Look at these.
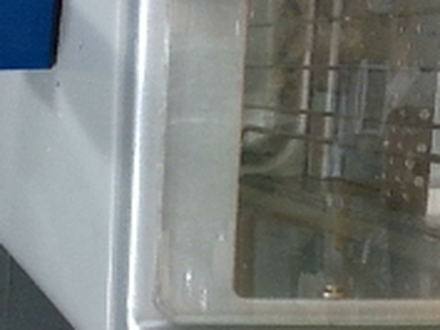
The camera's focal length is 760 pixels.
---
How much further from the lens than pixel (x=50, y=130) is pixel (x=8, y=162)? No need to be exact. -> 6 cm
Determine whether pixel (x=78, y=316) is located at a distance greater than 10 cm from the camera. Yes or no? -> Yes
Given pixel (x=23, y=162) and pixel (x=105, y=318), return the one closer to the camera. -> Pixel (x=105, y=318)
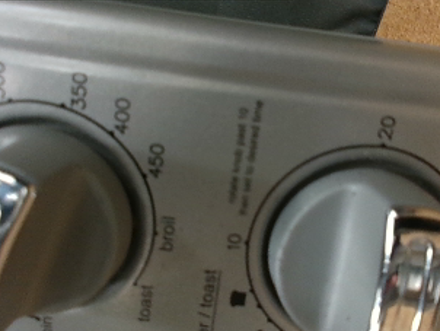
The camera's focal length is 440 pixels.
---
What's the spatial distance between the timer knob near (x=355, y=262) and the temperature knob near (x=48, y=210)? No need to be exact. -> 5 cm
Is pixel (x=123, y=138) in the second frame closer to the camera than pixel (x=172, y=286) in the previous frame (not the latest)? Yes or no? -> Yes
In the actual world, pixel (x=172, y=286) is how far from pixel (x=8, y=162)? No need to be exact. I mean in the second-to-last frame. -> 14 cm
